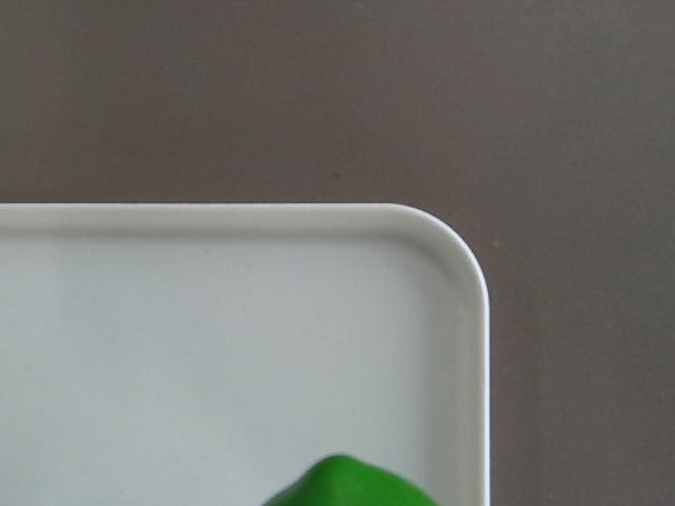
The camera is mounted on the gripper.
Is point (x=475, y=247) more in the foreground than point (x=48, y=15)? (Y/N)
Y
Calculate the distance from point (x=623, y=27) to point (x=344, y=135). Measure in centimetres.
around 10.4 cm
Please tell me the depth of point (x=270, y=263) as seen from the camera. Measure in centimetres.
around 24.9 cm
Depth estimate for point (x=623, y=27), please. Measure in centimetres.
around 24.4 cm
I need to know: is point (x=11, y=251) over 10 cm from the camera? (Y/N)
Y
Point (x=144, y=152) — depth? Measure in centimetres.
around 26.4 cm
